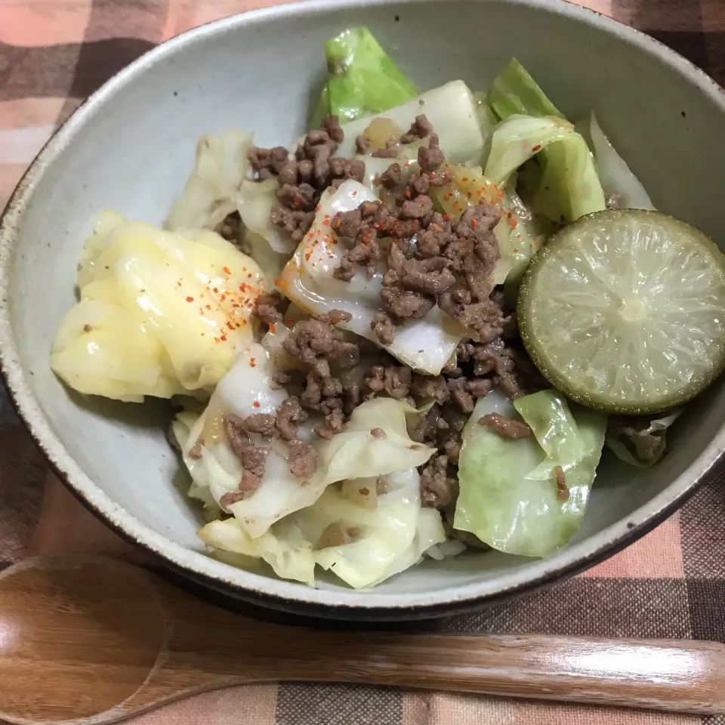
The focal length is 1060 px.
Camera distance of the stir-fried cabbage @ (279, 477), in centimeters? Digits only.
24.7
